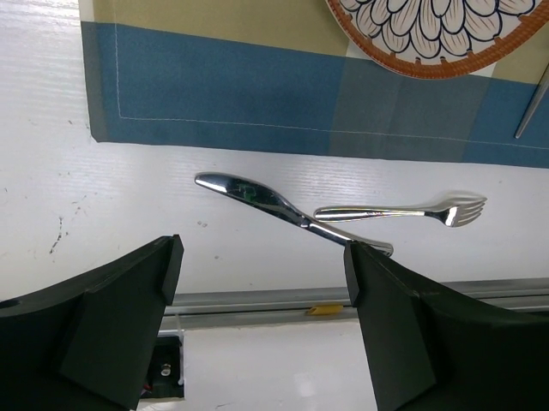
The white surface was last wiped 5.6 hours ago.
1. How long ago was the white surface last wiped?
5.6 hours ago
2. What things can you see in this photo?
A knife, a fork, a patterned plate and a blue and beige cloth.
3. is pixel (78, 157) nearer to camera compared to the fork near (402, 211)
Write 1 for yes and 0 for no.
1
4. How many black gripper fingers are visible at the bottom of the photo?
Two
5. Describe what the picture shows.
A shiny knife and fork lie with their handles close together, beside a blue and beige cloth with a patterned plate on it.
